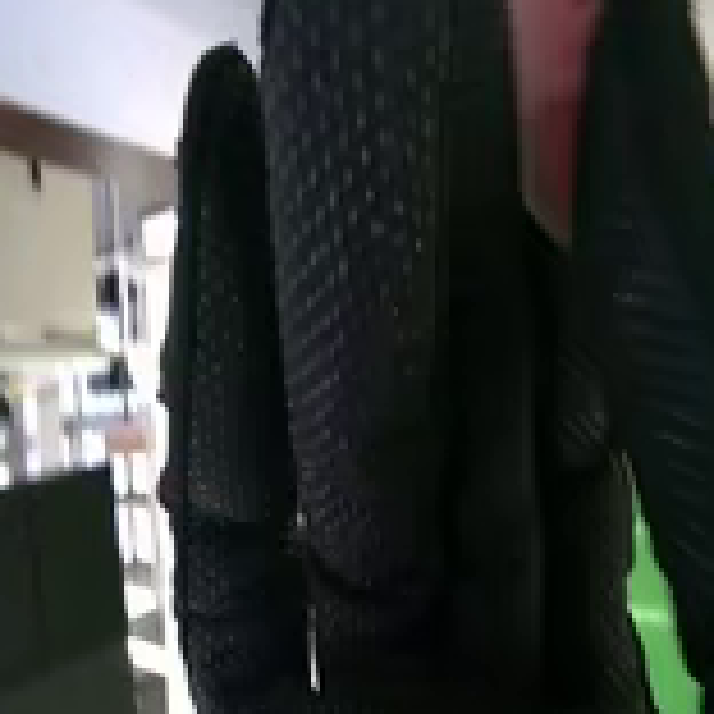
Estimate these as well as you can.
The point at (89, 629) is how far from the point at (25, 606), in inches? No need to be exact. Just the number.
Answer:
3
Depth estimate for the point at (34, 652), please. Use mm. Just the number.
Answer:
727
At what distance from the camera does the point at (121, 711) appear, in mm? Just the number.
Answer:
806
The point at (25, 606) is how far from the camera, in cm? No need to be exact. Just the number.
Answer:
72
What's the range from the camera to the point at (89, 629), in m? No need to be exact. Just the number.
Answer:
0.78
